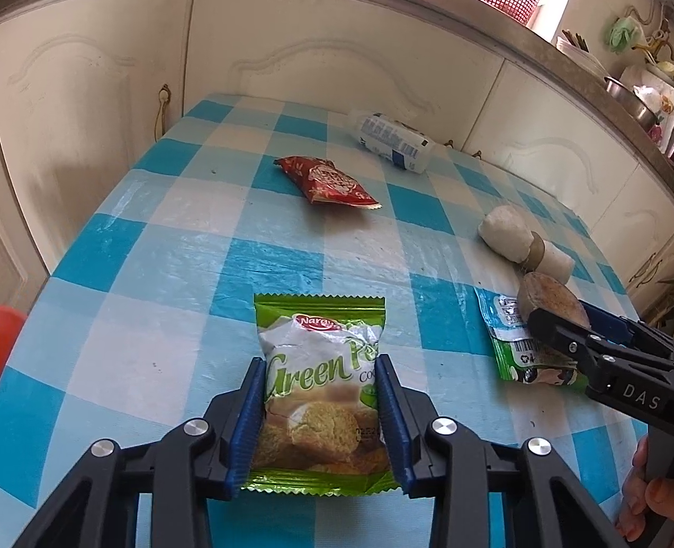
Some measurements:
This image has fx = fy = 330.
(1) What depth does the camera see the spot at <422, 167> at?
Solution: Approx. 308 millimetres
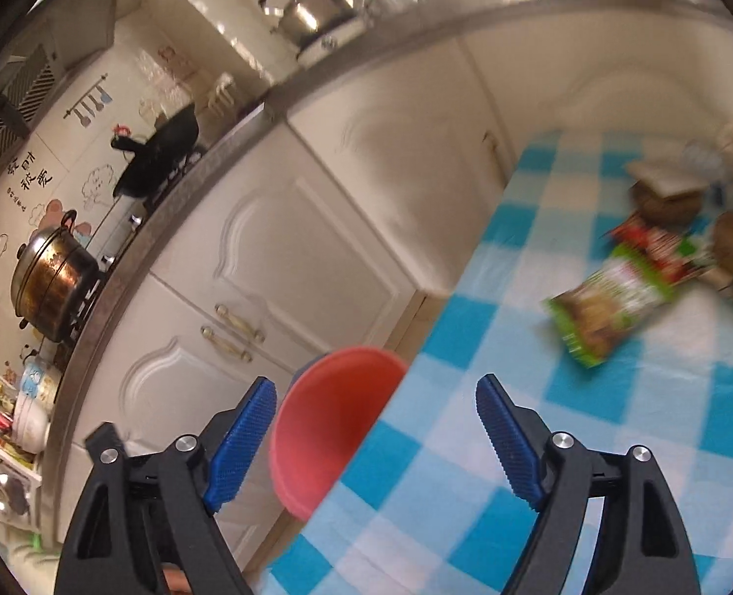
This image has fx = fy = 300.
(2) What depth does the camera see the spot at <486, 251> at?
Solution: Approx. 249 millimetres
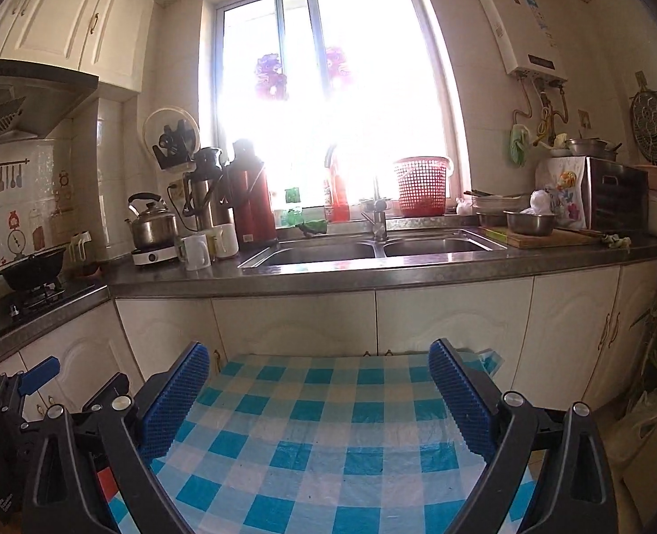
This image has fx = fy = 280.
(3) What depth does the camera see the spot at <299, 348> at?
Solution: Approx. 656 millimetres
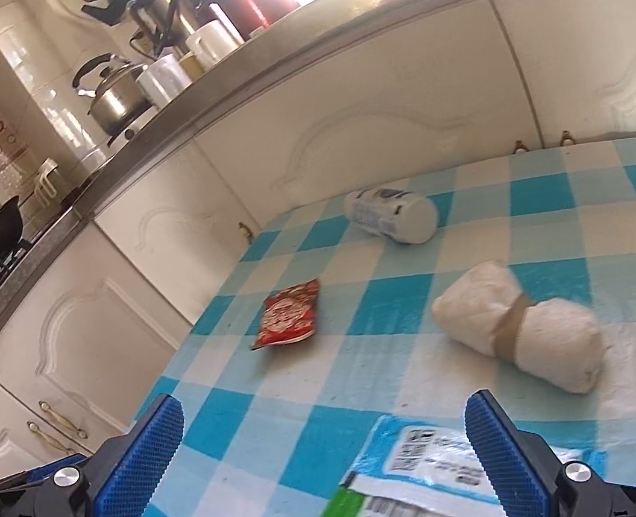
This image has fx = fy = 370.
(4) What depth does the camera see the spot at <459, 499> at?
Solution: Approx. 123 millimetres
